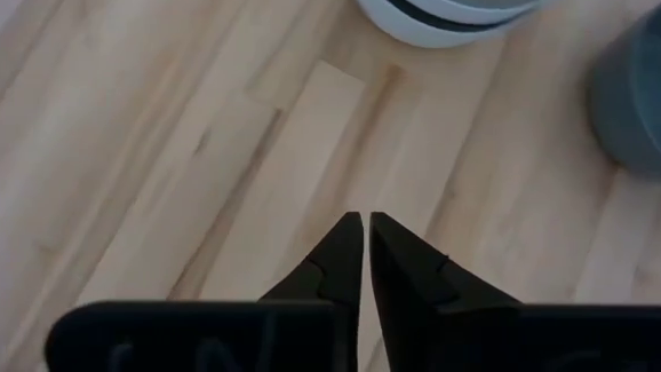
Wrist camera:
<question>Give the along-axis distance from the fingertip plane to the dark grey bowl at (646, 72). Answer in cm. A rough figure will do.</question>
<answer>25 centimetres</answer>
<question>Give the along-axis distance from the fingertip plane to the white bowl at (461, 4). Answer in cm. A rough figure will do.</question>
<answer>14 centimetres</answer>
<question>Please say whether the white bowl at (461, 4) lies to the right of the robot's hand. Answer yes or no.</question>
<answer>yes</answer>
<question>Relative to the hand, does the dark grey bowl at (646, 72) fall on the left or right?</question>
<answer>right</answer>
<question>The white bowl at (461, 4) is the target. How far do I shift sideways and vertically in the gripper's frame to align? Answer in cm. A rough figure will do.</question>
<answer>right by 6 centimetres / up by 7 centimetres</answer>
